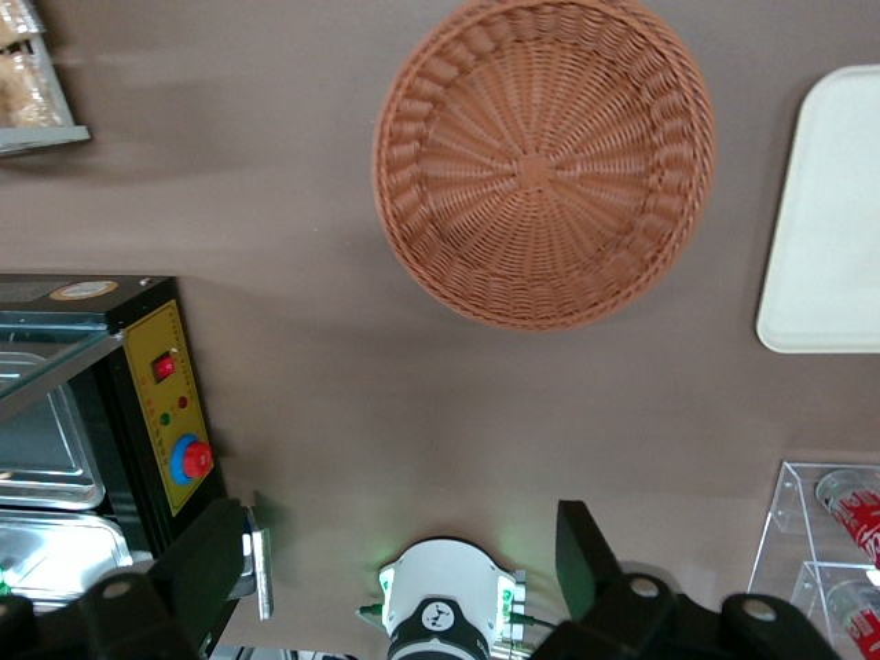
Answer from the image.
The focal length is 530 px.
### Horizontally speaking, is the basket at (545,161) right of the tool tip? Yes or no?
Yes.

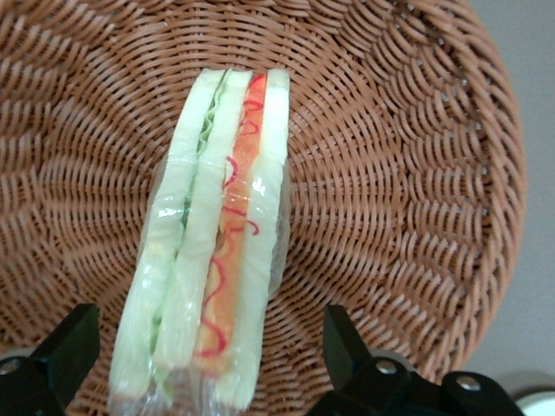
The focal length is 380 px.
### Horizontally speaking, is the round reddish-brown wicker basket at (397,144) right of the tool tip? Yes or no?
Yes.

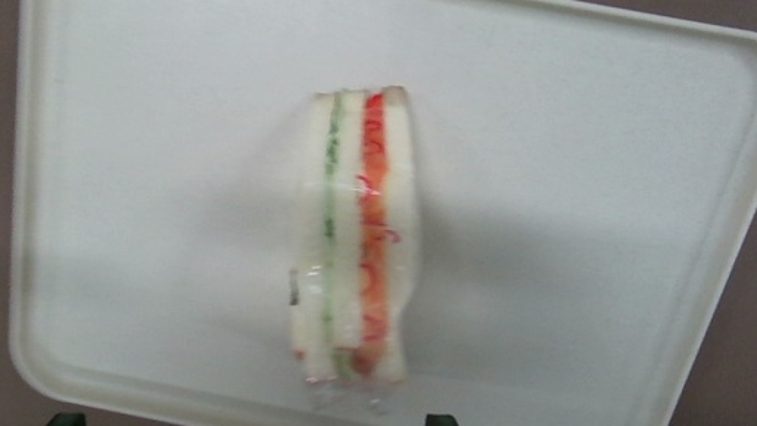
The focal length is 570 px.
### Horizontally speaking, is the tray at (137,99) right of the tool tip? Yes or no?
No.

